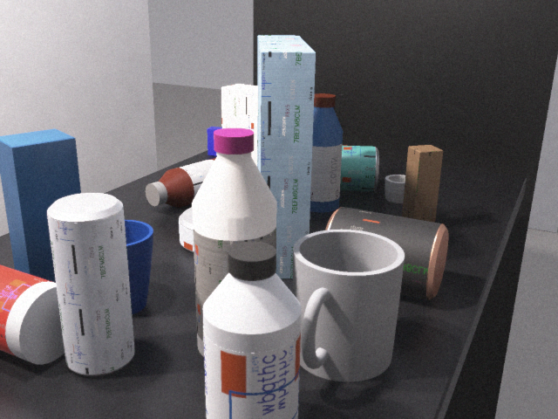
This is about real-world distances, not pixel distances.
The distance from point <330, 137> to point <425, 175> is 13 cm.
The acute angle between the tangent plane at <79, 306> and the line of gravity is 0 degrees.
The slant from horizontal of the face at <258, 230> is 90 degrees.
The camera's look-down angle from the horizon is 21 degrees.
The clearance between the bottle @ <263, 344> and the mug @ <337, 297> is 1 cm.
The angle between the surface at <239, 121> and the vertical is 0 degrees.
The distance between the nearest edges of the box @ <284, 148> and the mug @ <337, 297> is 9 cm.
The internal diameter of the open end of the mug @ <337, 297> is 8 cm.
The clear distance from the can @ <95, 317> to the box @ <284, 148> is 16 cm.
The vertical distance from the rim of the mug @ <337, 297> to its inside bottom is 9 cm.
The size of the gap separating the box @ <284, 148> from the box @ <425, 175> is 13 cm.
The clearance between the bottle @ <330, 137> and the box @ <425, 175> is 10 cm.
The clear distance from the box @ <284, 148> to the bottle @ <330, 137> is 3 cm.
